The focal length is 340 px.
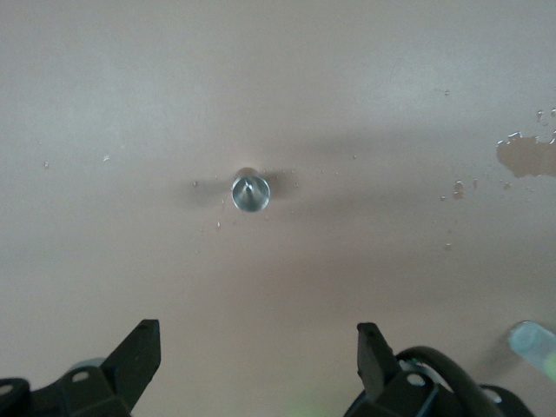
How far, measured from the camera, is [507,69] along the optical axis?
0.543m

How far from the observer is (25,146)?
481 mm

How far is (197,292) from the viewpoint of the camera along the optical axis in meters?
0.570

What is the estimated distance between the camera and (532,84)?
55.5 centimetres

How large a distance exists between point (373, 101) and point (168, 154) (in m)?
0.327

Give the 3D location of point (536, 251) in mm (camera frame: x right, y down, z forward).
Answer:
(489, 75, 638)

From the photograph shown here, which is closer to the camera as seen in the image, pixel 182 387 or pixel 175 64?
pixel 175 64

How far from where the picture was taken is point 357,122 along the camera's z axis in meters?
0.534

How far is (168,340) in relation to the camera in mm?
585

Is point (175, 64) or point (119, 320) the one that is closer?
point (175, 64)

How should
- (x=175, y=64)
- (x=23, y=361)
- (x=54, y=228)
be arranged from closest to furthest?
(x=175, y=64) < (x=54, y=228) < (x=23, y=361)

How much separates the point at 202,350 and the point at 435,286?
0.444 meters

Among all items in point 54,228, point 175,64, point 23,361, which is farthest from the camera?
point 23,361

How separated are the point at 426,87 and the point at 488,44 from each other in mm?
118

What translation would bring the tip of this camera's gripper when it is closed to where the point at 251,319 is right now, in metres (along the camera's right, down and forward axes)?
(-0.041, 0.127, 0.431)

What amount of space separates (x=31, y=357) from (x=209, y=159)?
451 mm

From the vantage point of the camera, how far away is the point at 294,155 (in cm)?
53.4

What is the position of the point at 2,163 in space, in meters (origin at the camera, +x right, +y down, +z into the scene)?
(-0.403, -0.070, 0.483)

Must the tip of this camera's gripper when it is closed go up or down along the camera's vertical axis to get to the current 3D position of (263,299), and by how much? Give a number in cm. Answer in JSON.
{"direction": "down", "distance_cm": 9.0}

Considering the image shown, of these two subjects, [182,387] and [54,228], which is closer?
[54,228]

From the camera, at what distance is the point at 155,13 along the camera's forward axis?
0.461 m

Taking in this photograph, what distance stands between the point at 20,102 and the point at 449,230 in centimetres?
70.7

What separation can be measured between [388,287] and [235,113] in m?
0.406

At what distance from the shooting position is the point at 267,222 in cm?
55.6

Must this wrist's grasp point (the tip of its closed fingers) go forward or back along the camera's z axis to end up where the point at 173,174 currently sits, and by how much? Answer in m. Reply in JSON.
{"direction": "forward", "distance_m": 0.353}

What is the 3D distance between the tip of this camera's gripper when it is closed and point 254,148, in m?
0.394

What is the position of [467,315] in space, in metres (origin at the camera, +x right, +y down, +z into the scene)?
(0.366, 0.202, 0.654)
